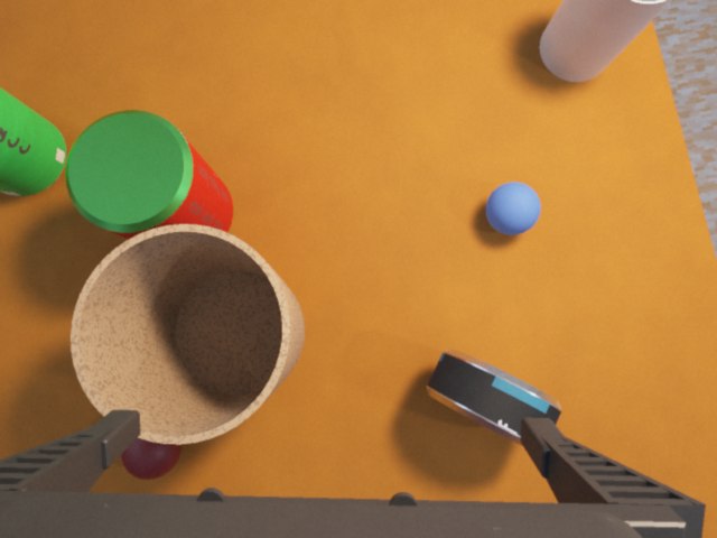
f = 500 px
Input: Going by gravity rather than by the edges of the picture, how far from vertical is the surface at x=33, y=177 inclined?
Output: 0°
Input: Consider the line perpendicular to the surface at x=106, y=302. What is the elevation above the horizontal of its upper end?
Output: 2°
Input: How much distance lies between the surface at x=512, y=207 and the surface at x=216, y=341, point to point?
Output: 0.242 m
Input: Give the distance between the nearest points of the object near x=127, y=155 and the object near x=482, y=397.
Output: 0.184 m
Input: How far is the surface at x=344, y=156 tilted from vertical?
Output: 90°
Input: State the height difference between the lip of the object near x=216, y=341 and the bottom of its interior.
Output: 0.129 m
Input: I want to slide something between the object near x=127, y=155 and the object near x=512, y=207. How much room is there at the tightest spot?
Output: 0.195 m
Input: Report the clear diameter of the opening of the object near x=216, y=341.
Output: 0.104 m
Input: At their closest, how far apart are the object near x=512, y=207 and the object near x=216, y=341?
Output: 0.157 m
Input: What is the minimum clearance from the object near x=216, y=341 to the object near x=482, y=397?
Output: 0.091 m
